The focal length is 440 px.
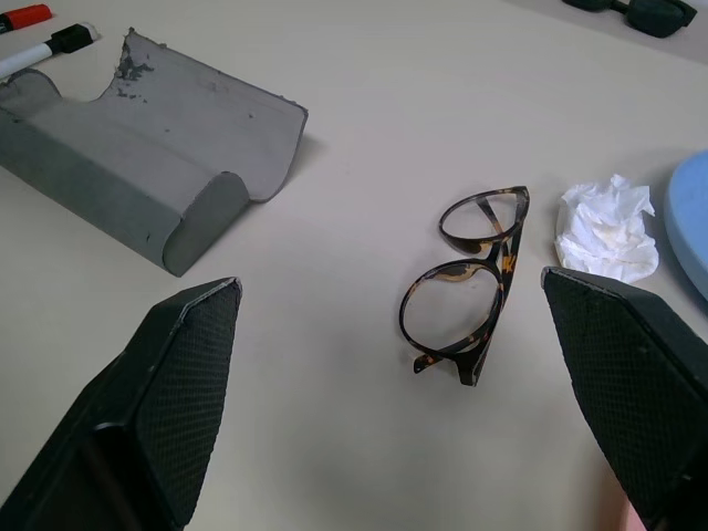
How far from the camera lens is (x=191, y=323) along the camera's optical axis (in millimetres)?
74

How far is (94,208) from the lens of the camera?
20.6 centimetres

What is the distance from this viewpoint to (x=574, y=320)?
0.088m

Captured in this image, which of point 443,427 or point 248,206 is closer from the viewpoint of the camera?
point 443,427

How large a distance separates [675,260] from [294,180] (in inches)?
9.13

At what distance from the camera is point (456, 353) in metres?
0.203

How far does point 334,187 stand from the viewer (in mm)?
268

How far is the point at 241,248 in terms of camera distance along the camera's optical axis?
23.0 centimetres

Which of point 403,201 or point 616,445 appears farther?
point 403,201

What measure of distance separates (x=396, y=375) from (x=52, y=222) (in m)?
0.192

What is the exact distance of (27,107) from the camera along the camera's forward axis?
0.258 meters

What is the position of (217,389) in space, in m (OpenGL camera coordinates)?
(-0.026, -0.025, -0.084)

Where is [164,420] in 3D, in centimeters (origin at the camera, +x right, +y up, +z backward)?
(-2.7, -2.3, -6.3)

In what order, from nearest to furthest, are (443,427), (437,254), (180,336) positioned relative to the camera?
(180,336) → (443,427) → (437,254)

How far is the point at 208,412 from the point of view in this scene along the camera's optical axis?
7.8cm

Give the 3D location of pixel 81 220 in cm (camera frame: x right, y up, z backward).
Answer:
(-14.2, 2.2, -23.0)

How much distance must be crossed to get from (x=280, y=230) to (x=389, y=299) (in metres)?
0.071

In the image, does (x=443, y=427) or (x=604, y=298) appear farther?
(x=443, y=427)

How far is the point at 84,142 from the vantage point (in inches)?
9.94

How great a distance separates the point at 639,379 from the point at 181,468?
0.072 metres

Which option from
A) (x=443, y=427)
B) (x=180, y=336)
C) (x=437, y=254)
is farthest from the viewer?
(x=437, y=254)

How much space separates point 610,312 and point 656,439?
21mm

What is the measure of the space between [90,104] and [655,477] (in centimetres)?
34.1
